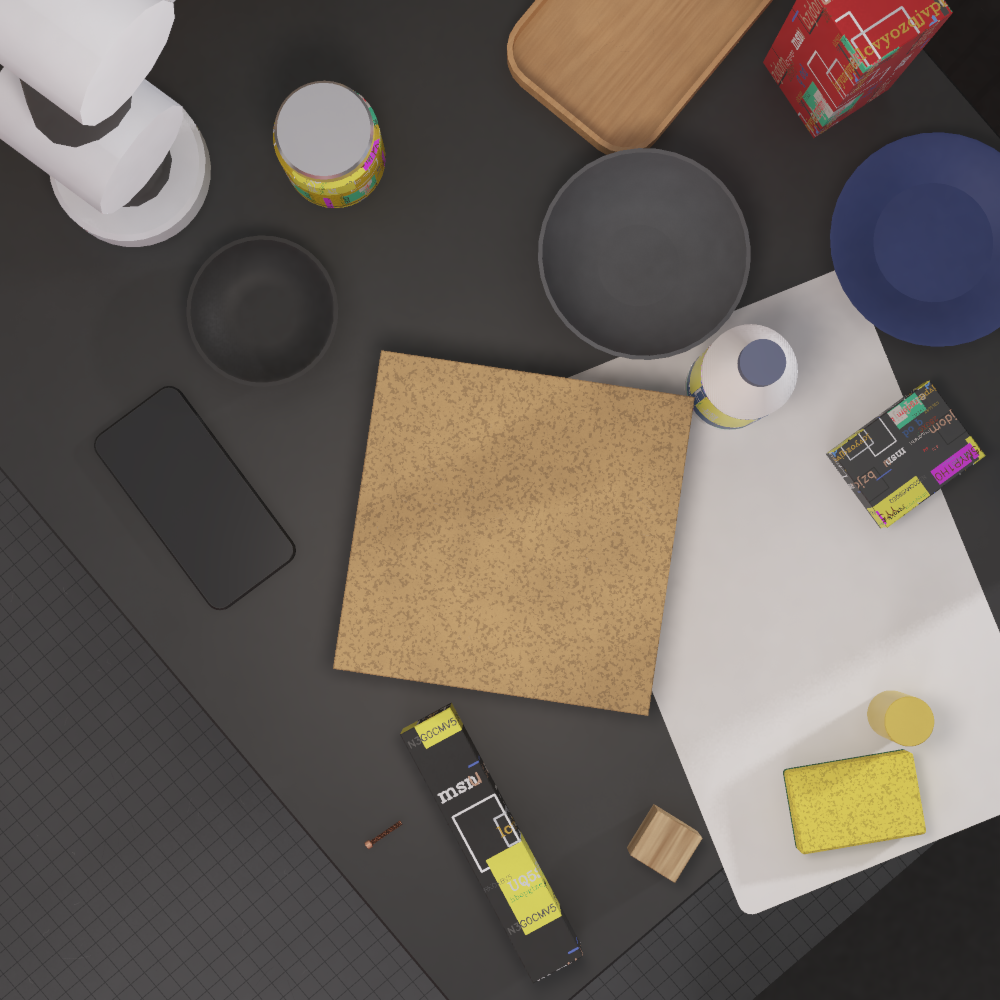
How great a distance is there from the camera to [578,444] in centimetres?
136.4

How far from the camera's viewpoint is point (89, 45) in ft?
3.52

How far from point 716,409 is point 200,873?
1.21 metres

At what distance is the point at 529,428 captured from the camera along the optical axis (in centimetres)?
136.4

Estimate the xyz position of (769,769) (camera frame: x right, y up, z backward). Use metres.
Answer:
(0.199, -0.199, -1.429)

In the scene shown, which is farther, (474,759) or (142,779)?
(142,779)

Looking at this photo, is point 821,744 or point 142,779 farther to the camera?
point 142,779

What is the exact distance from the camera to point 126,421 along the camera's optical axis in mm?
1427

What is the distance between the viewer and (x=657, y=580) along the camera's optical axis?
136.1 cm

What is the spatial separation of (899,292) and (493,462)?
1.098 feet

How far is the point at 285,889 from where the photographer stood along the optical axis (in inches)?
90.73

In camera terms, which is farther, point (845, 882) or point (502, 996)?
point (845, 882)

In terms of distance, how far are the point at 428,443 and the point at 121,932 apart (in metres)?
1.16

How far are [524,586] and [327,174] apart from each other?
31.8cm

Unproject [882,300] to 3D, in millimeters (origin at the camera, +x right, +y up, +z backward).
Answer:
(282, 147, -1428)

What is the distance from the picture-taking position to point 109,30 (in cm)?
107.5

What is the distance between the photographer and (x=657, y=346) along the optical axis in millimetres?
1405
